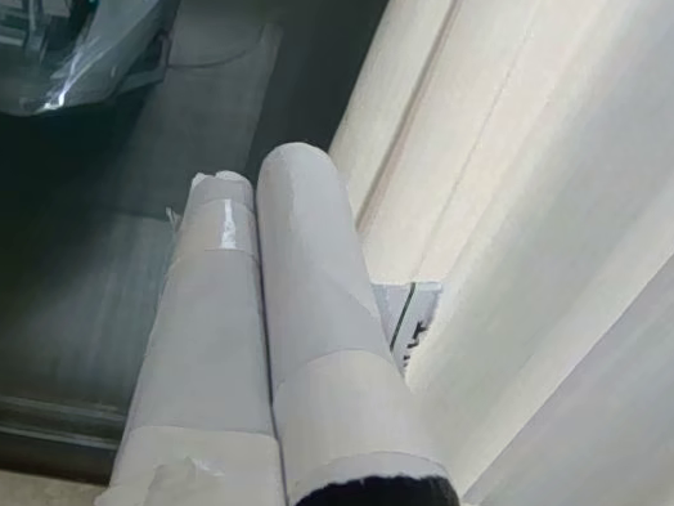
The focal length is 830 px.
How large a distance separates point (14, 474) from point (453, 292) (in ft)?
2.101

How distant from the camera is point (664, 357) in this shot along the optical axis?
2.635 feet

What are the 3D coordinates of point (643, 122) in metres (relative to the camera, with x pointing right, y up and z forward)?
(0.179, 0.077, 0.537)

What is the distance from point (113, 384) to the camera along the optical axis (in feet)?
3.039

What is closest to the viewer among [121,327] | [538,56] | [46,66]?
[538,56]

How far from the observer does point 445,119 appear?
45.4 centimetres

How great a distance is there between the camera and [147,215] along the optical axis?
2.451 ft

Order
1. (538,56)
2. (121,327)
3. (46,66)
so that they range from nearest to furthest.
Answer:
1. (538,56)
2. (46,66)
3. (121,327)

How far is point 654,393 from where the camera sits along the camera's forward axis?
2.741ft

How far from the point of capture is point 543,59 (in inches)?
17.63

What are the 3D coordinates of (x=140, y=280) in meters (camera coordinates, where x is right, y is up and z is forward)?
(-0.196, -0.028, 0.810)

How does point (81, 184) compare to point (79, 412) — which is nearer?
point (81, 184)

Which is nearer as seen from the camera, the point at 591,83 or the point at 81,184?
the point at 591,83

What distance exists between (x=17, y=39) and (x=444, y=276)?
368mm

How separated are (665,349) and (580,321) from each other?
18.9 cm

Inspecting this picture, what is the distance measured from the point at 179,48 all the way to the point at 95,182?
0.158 metres

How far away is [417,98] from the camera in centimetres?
45.1

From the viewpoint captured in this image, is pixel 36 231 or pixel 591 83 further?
pixel 36 231

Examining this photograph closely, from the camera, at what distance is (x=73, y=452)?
3.206 ft

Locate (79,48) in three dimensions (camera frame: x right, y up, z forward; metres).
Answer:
(-0.201, 0.159, 0.627)

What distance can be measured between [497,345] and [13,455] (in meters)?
0.612

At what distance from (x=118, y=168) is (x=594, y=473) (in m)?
0.591

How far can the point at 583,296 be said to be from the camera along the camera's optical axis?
638mm
